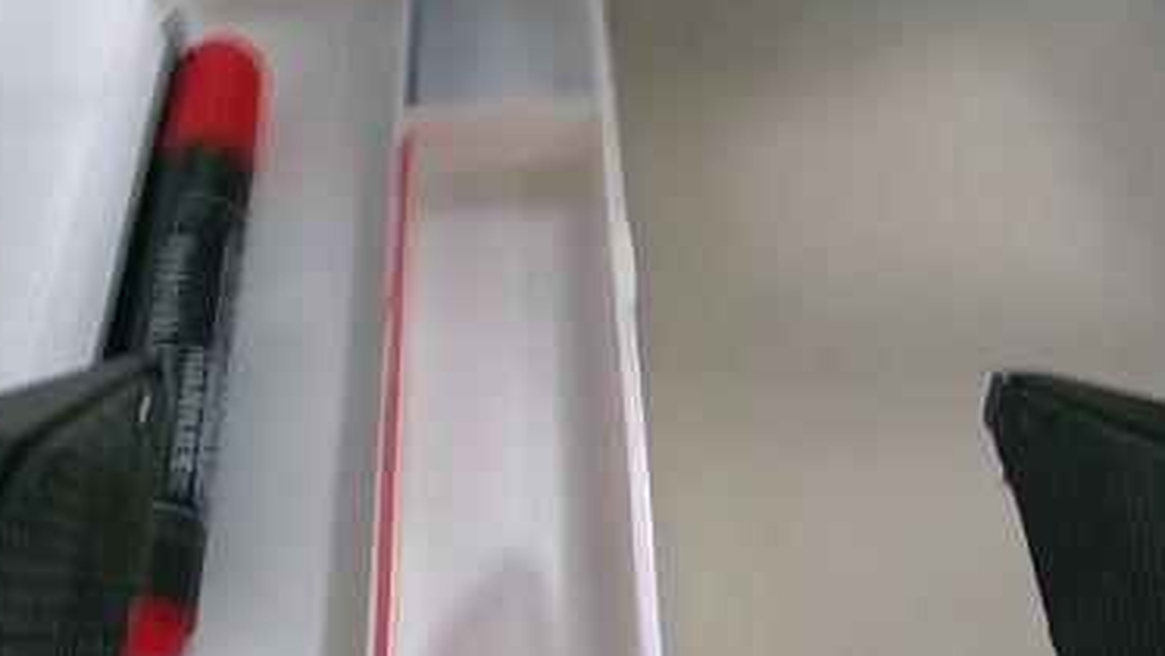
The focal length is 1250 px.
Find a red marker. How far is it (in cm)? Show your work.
Pixel: (179, 298)
Endpoints: (117, 345), (228, 359)
Apparent span = √((228 - 117)² + (359 - 345)²) = 112 px
Physical span ≈ 1.6 cm
Depth = focal length · physical span / apparent span = 1250 · 1.6 / 112 = 17.9 cm
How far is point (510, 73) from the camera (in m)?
0.22
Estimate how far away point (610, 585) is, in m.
0.17
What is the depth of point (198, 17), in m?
0.23
